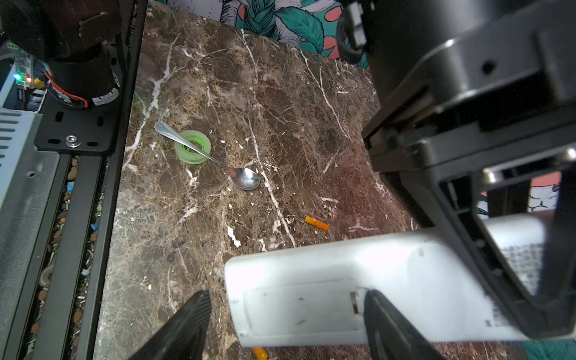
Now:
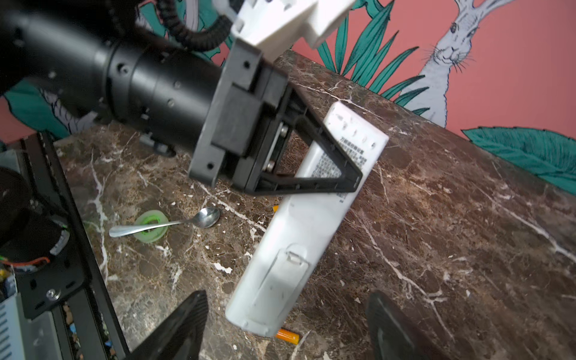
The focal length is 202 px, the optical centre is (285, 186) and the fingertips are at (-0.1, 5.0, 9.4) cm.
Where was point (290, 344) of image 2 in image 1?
[255, 357]
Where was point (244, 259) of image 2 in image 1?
[256, 245]
